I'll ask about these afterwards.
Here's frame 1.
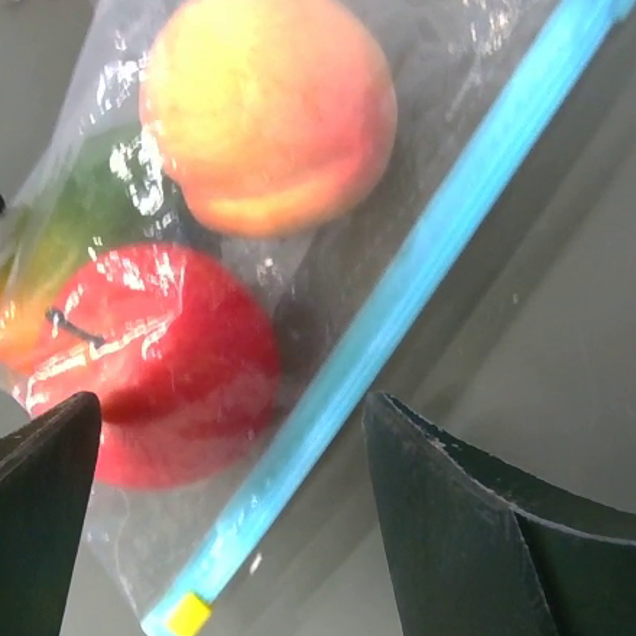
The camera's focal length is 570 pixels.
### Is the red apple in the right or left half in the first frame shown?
Left.

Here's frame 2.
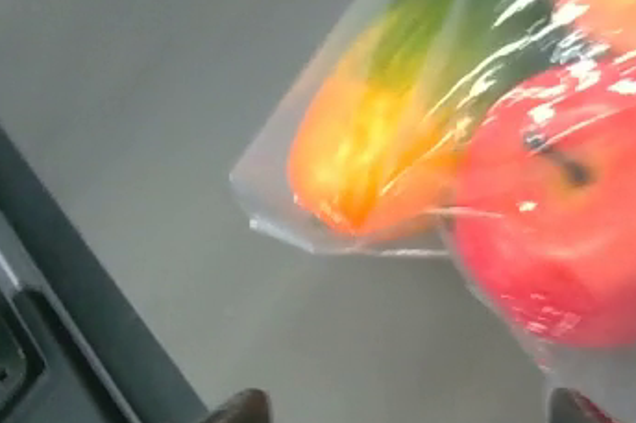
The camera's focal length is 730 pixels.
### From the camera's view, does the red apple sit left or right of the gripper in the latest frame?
Right.

